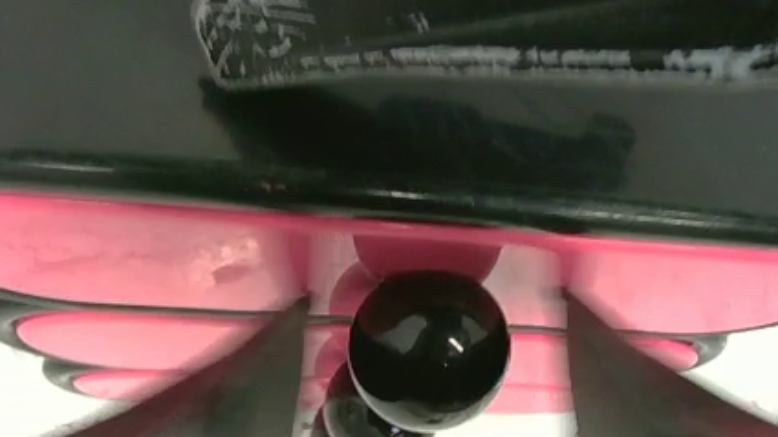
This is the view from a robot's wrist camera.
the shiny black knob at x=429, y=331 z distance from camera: 12.7 cm
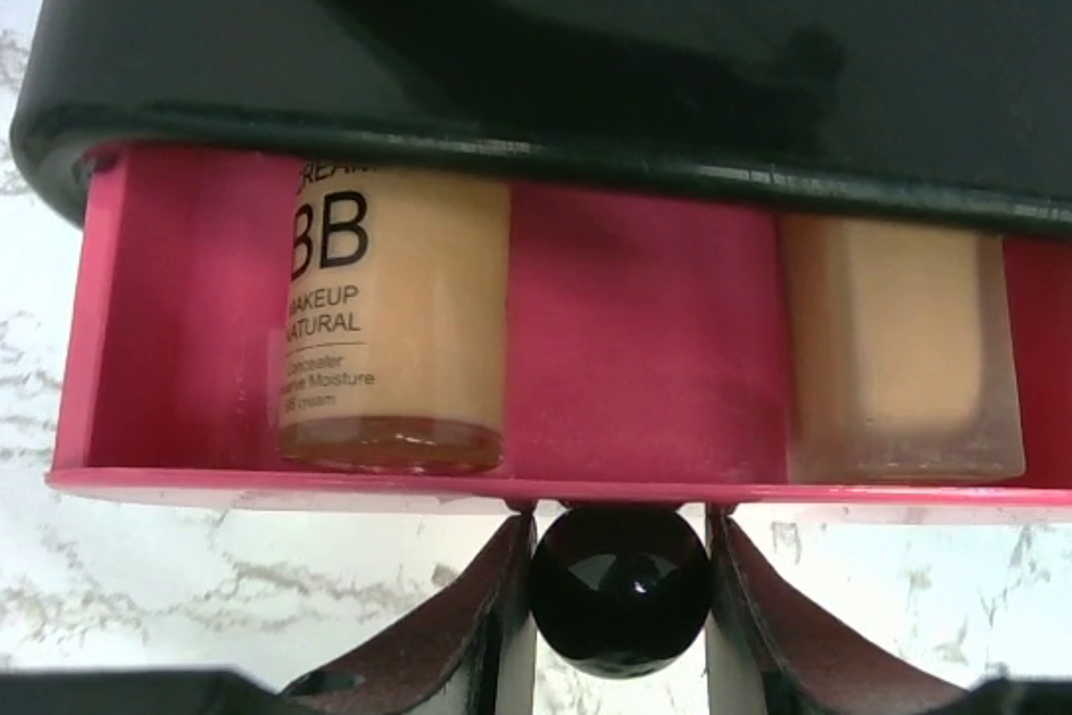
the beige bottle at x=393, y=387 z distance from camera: 10.5 cm
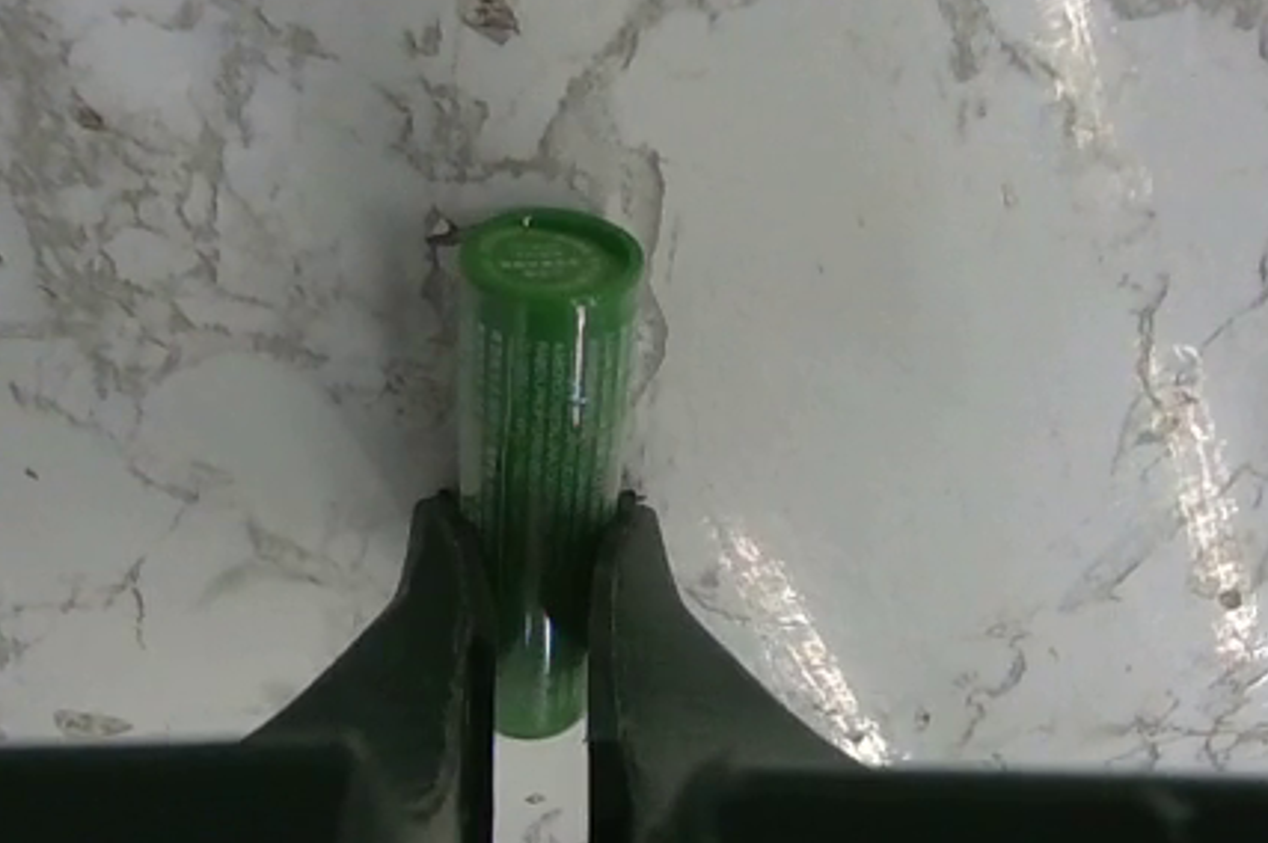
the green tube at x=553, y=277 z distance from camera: 11.7 cm
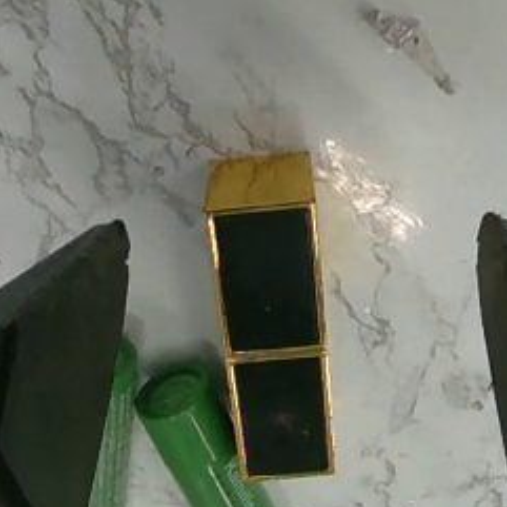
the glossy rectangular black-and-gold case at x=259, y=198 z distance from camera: 16.7 cm
